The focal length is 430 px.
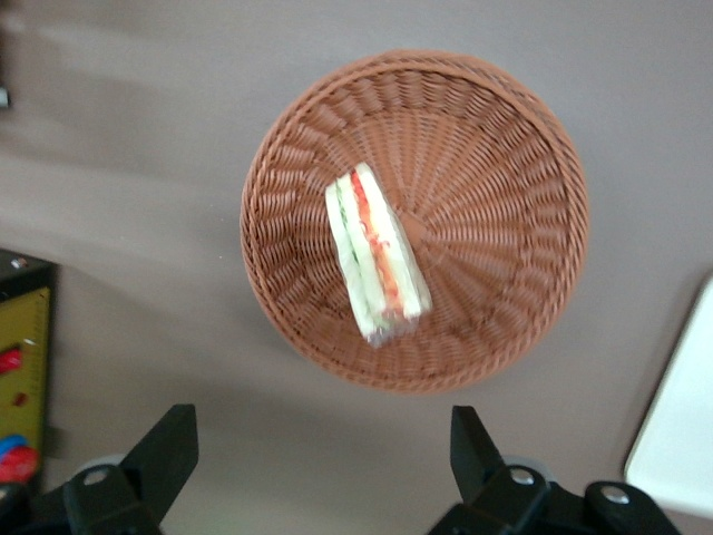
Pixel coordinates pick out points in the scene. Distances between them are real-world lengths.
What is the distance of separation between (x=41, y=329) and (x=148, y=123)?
0.244 m

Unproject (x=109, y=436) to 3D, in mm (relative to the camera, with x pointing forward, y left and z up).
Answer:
(501, 292, -190)

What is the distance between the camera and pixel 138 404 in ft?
1.600

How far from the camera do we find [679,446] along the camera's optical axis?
454 mm

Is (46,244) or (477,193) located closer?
(477,193)

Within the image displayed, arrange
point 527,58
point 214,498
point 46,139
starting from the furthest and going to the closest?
point 214,498, point 46,139, point 527,58

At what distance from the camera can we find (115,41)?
395mm

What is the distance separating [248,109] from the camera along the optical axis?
0.401 m

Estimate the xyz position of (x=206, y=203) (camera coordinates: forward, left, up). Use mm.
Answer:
(426, 151, 69)

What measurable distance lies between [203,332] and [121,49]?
28.2 centimetres

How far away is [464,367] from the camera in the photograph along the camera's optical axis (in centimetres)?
39.9

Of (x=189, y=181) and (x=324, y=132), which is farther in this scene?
(x=189, y=181)

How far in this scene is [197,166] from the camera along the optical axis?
0.417m

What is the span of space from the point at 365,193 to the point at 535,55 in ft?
0.640

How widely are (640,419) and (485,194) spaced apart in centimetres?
29.6

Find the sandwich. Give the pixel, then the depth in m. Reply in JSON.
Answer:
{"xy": [374, 253], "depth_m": 0.327}

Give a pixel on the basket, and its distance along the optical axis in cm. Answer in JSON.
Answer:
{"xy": [489, 166], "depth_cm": 38.4}

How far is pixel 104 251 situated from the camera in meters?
0.446

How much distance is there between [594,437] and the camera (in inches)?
18.08
